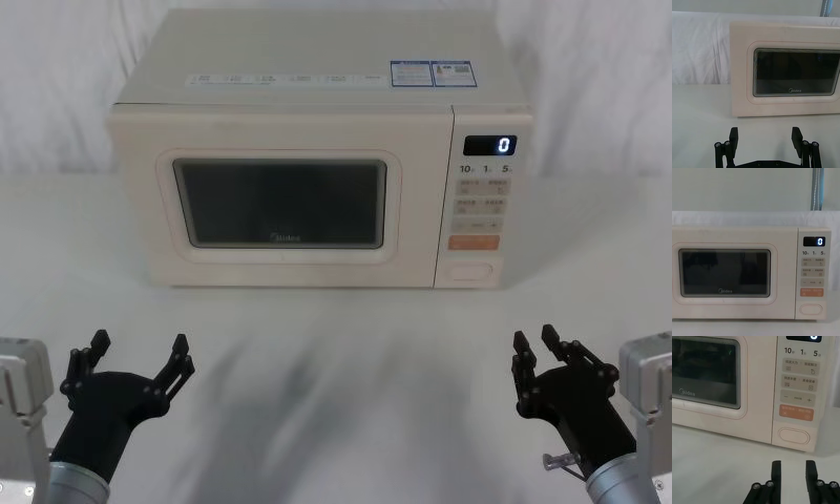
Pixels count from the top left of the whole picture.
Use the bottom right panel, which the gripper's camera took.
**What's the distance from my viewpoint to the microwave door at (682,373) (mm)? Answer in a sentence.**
In this image, the depth of the microwave door at (682,373) is roughly 373 millimeters.

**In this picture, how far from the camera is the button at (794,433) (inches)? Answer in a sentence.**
The distance between the lens and the button at (794,433) is 14.0 inches.

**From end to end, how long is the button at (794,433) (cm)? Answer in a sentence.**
Along its longest axis, the button at (794,433) measures 5.5 centimeters.

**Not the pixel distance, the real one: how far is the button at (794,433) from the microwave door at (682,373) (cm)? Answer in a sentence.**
The segment joining the button at (794,433) and the microwave door at (682,373) has a length of 23.6 centimeters.

